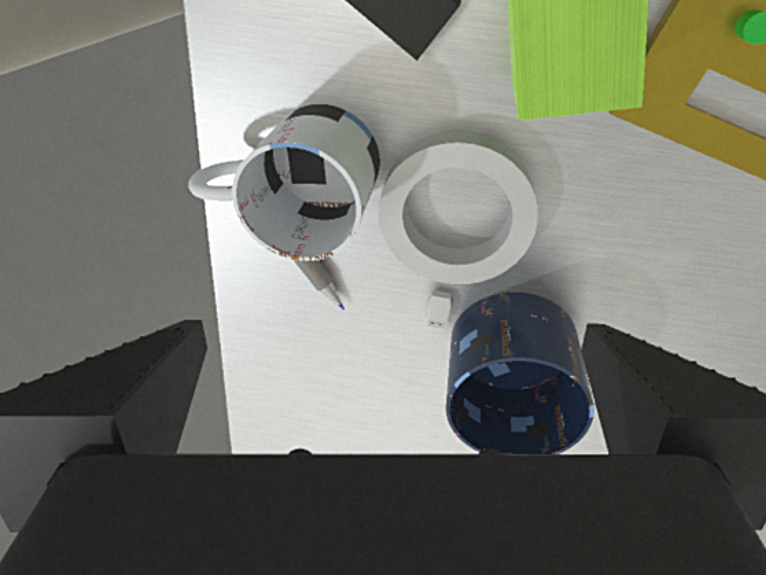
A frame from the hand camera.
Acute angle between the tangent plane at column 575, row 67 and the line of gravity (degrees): 90 degrees
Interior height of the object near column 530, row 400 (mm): 73 mm
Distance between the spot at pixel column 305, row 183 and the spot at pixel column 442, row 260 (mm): 114 mm
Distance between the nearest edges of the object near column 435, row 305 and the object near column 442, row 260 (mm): 24 mm
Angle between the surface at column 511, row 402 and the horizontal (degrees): 90 degrees
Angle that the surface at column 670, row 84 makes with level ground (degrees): 0 degrees
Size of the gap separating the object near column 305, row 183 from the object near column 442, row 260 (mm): 6 mm
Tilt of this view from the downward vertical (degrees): 36 degrees
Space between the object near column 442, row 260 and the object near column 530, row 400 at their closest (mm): 30 mm
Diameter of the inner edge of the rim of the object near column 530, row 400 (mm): 99 mm
